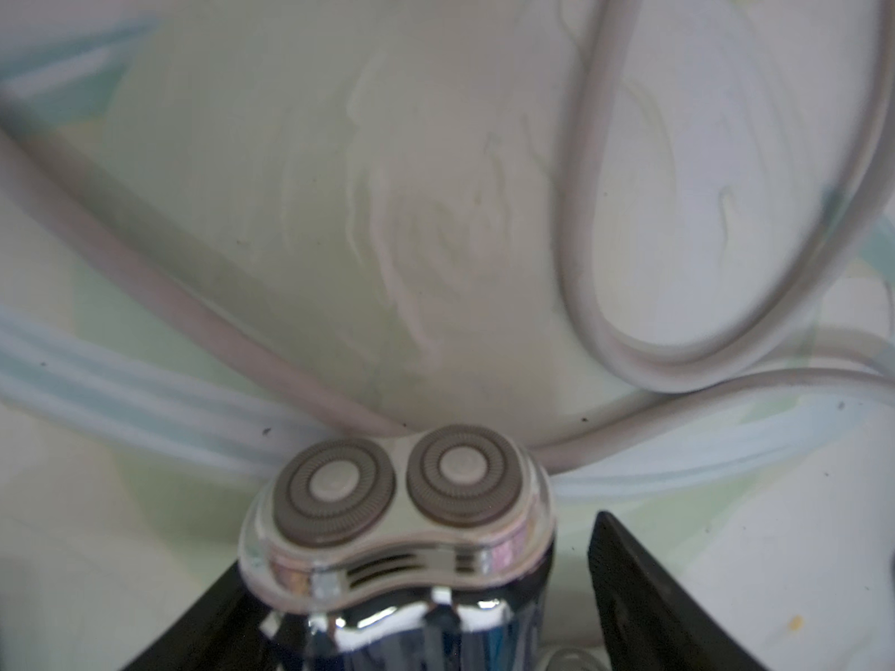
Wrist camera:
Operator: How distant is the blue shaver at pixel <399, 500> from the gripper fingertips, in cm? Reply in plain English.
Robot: From the fingertips, the distance to the blue shaver at pixel <399, 500> comes to 3.7 cm.
